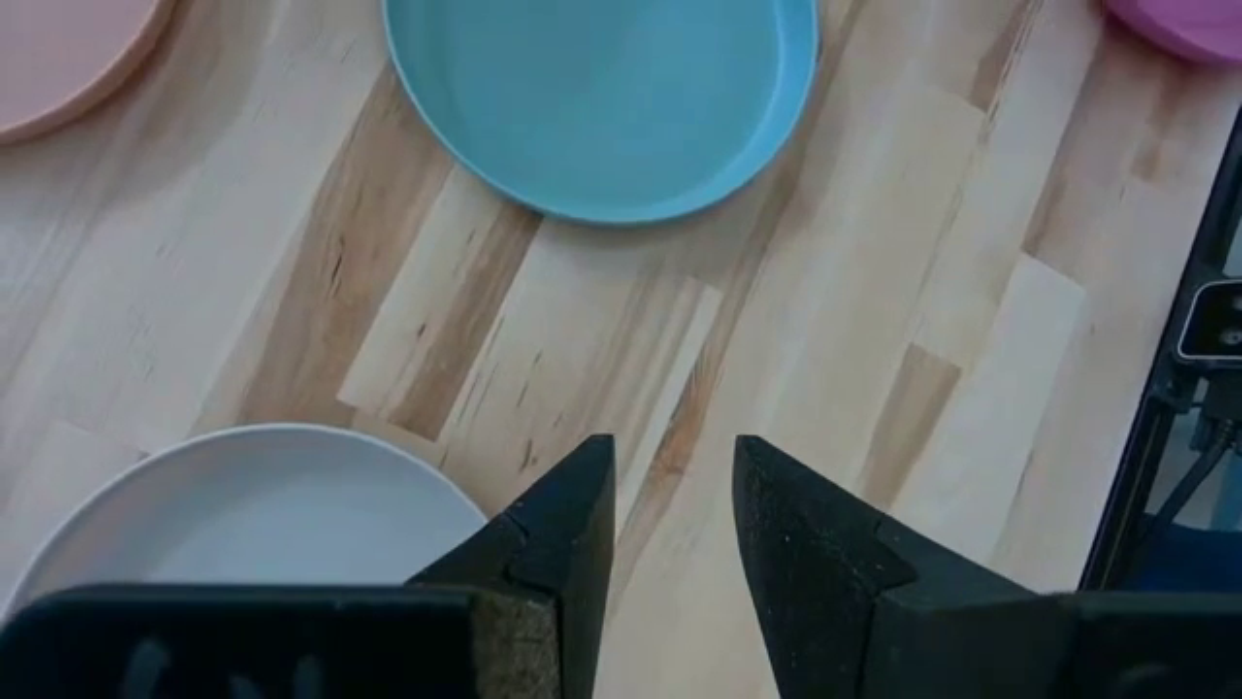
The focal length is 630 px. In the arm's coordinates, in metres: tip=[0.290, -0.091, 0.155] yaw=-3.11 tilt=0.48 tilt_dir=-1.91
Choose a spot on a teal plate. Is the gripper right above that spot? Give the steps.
Teal plate: at (614, 105)
Spot straight below the gripper: (579, 437)
Gap right in the picture: about 0.015 m
Gap up in the picture: about 0.149 m
Picture right, in the arm's axes = (cos(yaw), sin(yaw)) = (cos(-3.11), sin(-3.11)) = (-1.000, -0.032)
Picture up, in the arm's axes = (-sin(yaw), cos(yaw)) = (0.032, -1.000)
Move = gap right * picture right + gap up * picture up = 0.015 * (-1.000, -0.032) + 0.149 * (0.032, -1.000) = (-0.010, -0.149) m
Target = tip + move = (0.290, -0.091) + (-0.010, -0.149) = (0.280, -0.240) m
Distance to move = sqrt((-0.010)^2 + (-0.149)^2) = 0.149 m
Lined up (within 0.02 m)? 0.149 >= 0.02, so no
